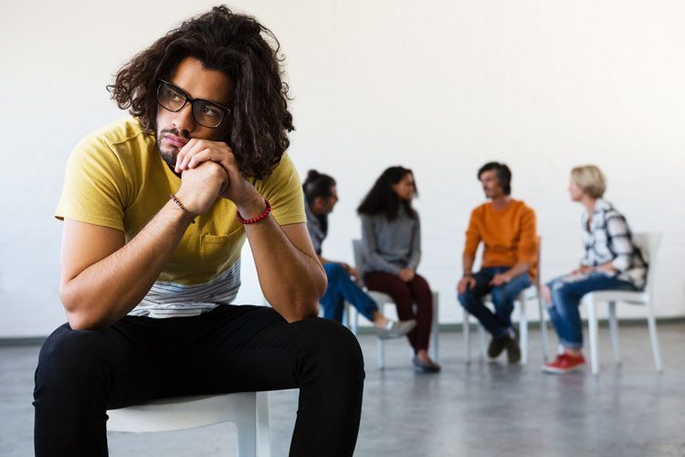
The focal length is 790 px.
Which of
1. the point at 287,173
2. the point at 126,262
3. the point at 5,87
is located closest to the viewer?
the point at 126,262

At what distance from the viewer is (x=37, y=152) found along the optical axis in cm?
572

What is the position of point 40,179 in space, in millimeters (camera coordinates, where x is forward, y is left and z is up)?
(5723, 2174, 352)

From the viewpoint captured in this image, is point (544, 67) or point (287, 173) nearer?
point (287, 173)

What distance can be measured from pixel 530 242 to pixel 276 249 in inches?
137

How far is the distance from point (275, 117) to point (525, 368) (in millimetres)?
3177

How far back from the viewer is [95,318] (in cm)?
129

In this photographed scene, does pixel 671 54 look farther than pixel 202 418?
Yes

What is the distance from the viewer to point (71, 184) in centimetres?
137

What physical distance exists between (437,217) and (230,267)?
4.73 meters

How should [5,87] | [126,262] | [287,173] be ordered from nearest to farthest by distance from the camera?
[126,262] → [287,173] → [5,87]

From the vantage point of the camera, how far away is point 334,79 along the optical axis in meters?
6.13

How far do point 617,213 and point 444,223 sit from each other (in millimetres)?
2109

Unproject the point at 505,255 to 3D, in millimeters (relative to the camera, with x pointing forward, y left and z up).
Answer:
(4801, -985, -163)

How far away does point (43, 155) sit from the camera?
5727mm

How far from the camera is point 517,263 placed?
185 inches

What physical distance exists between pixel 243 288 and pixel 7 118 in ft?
15.0

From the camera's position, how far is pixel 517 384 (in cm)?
382

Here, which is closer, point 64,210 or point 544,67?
point 64,210

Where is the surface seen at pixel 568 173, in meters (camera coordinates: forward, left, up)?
(6.35, -1.81, 0.44)

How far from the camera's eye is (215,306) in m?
1.55

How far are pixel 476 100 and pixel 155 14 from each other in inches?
100

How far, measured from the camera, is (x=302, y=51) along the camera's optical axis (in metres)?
6.10
